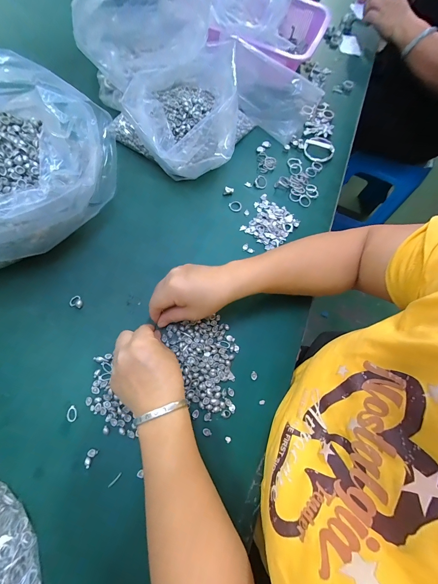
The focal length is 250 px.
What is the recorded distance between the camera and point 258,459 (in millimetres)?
313

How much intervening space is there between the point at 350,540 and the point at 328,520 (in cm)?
1.6

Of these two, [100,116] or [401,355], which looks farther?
[100,116]

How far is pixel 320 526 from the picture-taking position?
172 mm

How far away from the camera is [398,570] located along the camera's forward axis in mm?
141

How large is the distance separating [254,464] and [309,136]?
0.572 m

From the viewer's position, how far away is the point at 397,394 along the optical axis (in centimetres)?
19.2

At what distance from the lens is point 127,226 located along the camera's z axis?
0.416 metres

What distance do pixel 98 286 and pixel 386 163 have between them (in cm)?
95.5

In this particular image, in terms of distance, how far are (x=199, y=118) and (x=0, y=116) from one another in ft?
0.907

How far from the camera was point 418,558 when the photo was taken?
5.37 inches

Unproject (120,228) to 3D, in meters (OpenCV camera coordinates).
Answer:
(-0.164, -0.105, 0.412)

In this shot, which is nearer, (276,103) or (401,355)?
(401,355)

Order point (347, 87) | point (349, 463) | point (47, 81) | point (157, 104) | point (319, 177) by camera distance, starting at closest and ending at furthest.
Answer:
point (349, 463) < point (47, 81) < point (157, 104) < point (319, 177) < point (347, 87)

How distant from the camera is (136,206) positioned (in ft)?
1.419

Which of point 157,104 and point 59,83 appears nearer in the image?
point 59,83

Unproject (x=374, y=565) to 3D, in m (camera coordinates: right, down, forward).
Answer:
(0.087, 0.155, 0.146)

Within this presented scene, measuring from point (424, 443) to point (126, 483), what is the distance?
0.963ft

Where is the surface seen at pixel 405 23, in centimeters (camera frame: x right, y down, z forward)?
(36.8, -53.1, 51.1)

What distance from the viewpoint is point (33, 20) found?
0.596m

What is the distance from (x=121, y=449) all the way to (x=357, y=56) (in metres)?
0.899

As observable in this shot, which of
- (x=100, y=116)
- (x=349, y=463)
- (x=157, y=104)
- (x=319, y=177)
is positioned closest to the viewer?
(x=349, y=463)

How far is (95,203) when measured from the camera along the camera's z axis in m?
0.364
